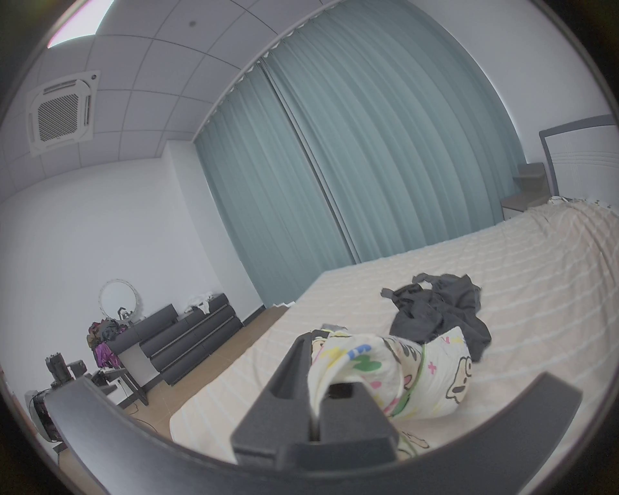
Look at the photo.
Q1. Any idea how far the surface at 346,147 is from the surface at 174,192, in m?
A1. 2.35

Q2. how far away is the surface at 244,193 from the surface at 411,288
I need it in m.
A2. 1.94

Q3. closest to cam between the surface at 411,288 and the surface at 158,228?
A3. surface at 411,288

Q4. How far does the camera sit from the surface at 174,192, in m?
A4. 1.92

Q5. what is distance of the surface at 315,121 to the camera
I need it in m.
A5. 1.26

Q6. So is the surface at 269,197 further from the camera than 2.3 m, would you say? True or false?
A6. false

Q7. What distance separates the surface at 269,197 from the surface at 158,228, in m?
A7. 1.62

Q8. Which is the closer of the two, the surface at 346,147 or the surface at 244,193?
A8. surface at 346,147

